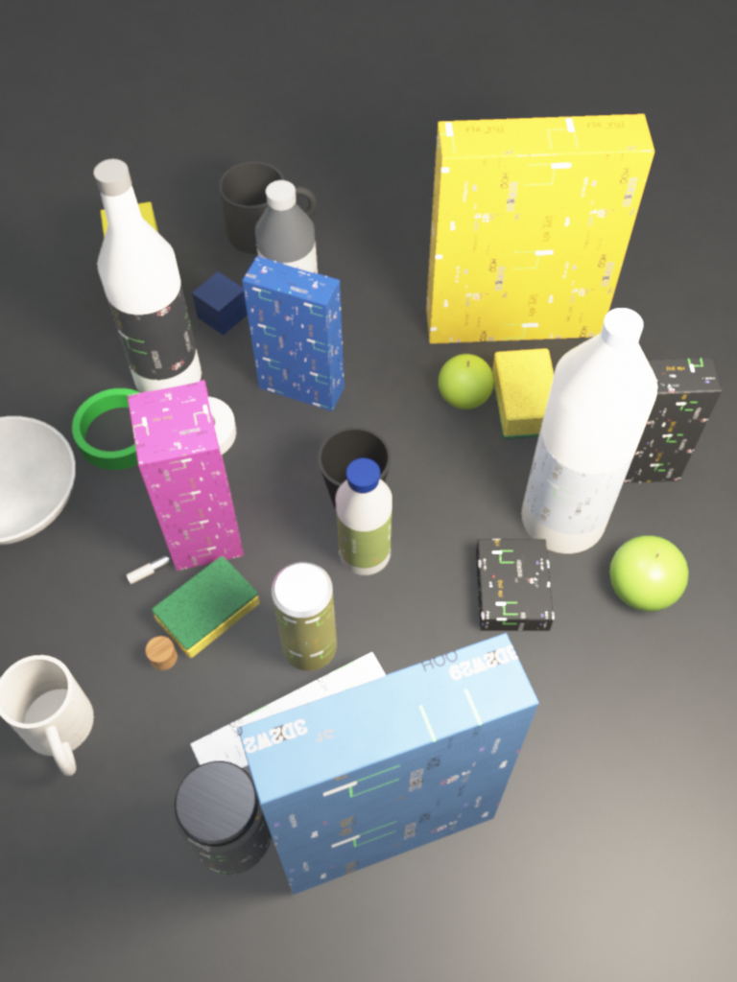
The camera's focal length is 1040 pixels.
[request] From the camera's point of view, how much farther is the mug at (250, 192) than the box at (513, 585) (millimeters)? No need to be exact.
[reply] roughly 280 millimetres
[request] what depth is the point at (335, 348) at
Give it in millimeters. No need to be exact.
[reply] roughly 1100 millimetres
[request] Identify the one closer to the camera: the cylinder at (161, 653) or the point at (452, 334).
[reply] the cylinder at (161, 653)
